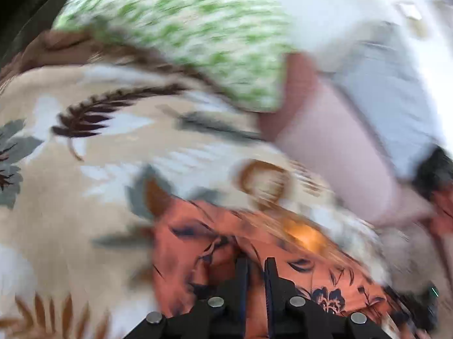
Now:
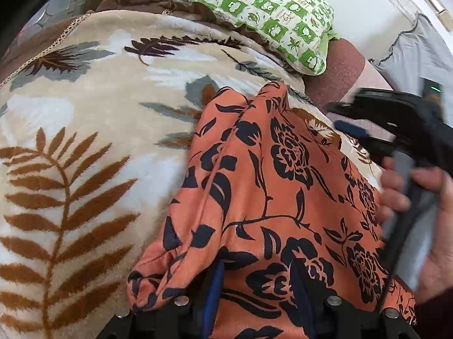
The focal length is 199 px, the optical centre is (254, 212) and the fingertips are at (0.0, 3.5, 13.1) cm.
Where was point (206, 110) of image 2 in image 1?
[159, 234]
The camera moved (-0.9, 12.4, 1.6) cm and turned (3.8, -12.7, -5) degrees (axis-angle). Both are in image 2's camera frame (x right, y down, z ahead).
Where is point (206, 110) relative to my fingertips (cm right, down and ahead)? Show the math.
Same point in image 1: (159, 234)
Lens distortion: too large to triangulate
Depth ≈ 15.8 cm
Right of the camera ≈ -4.3 cm
Down from the camera ≈ -9.1 cm
Offset = (right, down, depth) - fingertips = (-4.3, -9.1, 15.8) - (0.0, 3.5, 13.1) = (-4.3, -12.6, 2.7) cm
Between the fingers? no
